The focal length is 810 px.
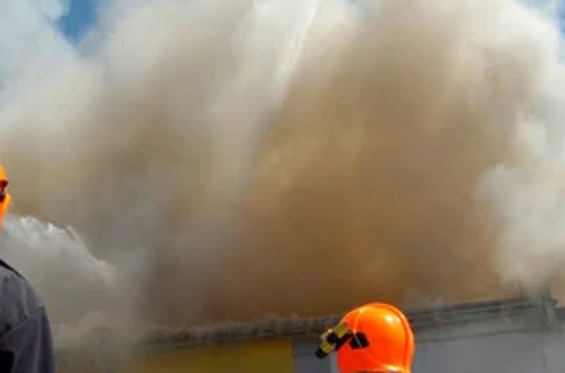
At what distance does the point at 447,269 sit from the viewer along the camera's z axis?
14925 mm

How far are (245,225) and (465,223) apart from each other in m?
4.10

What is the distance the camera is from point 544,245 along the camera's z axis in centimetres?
1395

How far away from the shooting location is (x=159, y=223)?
15.7m

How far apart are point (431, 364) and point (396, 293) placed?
78.3 inches

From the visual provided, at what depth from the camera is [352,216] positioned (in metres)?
15.5

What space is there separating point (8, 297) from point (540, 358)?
12.1 meters

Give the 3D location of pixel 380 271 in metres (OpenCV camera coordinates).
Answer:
(1.81, 1.59, 15.18)

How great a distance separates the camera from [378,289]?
15.1 m

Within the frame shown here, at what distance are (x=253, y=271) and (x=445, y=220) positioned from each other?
372 cm

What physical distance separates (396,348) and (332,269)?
1156 centimetres

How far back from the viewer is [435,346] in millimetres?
13308

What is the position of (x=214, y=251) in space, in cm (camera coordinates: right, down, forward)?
(-130, 124, 1533)

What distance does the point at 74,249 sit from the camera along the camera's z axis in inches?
586

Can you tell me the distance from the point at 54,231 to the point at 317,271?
195 inches

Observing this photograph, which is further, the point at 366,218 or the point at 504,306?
the point at 366,218

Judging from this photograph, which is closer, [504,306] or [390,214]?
[504,306]

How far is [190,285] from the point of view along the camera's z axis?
49.8ft

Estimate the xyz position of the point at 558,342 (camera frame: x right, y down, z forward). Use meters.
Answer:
(4.27, 2.42, 12.75)

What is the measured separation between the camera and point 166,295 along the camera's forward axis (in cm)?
1506
